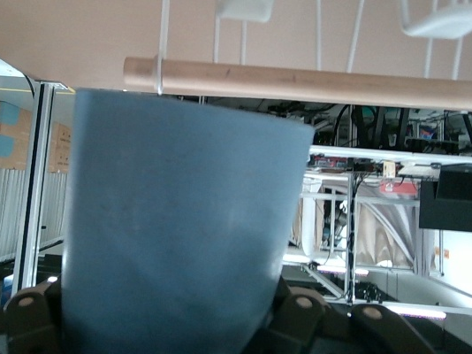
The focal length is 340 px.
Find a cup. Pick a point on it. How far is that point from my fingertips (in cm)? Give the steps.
Where the fingertips would meet: at (173, 275), depth ≈ 16.4 cm
Cup: at (175, 220), depth ≈ 9.0 cm
Ahead = object depth - fingertip depth = 9.0 - 16.4 = -7.4 cm
Right of the fingertips ≈ 0.5 cm
Down from the fingertips ≈ -4.3 cm
Straight-line distance = sqrt(ahead^2 + right^2 + down^2) = sqrt((-7.4)^2 + 0.5^2 + (-4.3)^2) = 8.6 cm
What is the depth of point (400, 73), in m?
0.617
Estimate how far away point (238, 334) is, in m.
0.103
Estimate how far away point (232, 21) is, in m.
0.470
